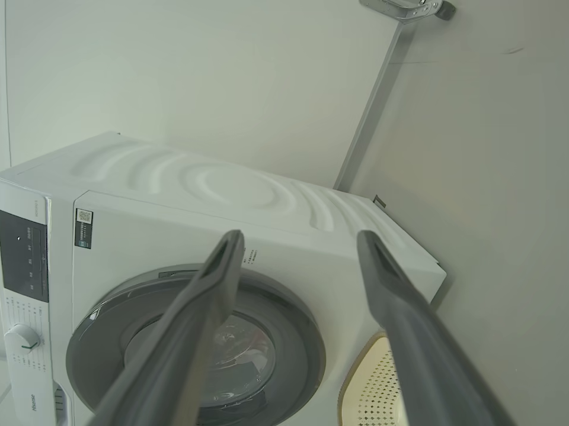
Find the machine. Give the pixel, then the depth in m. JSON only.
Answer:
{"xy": [177, 183], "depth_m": 0.543}

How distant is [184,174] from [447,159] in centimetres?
55.0

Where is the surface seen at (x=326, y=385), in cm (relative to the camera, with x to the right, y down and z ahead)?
(8.7, 35.9, 60.9)

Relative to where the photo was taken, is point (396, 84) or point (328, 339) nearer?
point (328, 339)

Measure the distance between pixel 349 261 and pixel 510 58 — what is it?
471 mm

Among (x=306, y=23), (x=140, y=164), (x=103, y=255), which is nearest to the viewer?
(x=103, y=255)

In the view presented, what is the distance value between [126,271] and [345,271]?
0.35 meters

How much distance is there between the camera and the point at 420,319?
2.83 inches

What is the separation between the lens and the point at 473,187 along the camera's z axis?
538mm

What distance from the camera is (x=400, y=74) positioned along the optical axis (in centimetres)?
88.2

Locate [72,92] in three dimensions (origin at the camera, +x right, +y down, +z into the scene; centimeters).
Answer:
(-60.7, -34.7, 83.0)

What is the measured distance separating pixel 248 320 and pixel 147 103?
703 mm

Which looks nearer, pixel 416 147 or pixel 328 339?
pixel 328 339

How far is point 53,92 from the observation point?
82.3 centimetres

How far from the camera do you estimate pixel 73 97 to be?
32.90 inches

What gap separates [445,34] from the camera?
2.321ft

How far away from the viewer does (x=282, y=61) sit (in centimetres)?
86.1

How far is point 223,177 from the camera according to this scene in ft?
2.12
